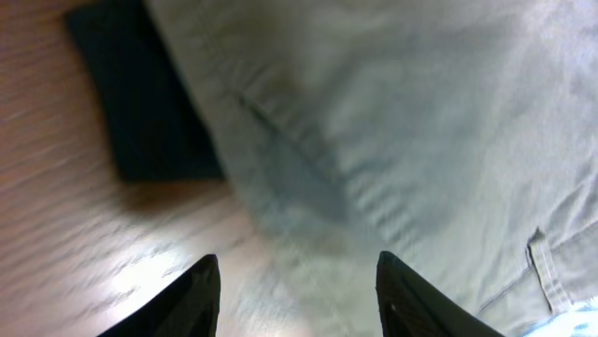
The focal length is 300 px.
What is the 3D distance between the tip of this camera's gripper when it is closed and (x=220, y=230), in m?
0.05

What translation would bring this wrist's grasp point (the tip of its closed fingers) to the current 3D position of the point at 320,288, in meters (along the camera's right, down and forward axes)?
(0.012, 0.028, 0.061)

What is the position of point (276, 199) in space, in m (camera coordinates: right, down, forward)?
(-0.009, 0.015, 0.139)

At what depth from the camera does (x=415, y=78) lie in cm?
14.9

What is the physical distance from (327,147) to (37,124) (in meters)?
0.11

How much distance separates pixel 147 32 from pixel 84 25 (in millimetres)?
20

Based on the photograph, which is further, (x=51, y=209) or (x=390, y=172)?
(x=390, y=172)

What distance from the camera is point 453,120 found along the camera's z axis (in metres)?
0.16

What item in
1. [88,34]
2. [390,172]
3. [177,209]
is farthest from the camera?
[390,172]

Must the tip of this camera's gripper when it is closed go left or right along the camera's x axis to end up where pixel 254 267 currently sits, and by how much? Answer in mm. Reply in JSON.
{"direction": "left", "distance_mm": 19}

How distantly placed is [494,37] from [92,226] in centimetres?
20.7

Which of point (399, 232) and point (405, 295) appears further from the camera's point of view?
point (399, 232)

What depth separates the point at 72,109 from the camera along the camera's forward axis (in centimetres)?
10.6

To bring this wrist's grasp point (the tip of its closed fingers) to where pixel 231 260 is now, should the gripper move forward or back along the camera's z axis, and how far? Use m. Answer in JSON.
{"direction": "forward", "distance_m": 0.042}

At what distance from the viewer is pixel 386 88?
0.475 ft

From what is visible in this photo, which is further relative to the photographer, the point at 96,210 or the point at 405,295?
the point at 96,210

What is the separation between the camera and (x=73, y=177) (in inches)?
4.33

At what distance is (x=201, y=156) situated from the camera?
0.402 feet

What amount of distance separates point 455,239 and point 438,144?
5.5 centimetres

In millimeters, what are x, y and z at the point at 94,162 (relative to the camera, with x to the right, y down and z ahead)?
(-75, -2, 112)

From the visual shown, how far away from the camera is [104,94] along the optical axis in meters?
0.11

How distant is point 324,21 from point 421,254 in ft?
0.42

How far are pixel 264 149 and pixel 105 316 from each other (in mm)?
94

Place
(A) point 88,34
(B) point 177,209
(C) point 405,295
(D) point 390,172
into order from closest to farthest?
1. (C) point 405,295
2. (A) point 88,34
3. (B) point 177,209
4. (D) point 390,172

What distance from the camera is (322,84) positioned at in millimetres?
133

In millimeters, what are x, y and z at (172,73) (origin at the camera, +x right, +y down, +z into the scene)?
(-47, -36, 115)

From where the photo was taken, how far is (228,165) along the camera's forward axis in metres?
0.13
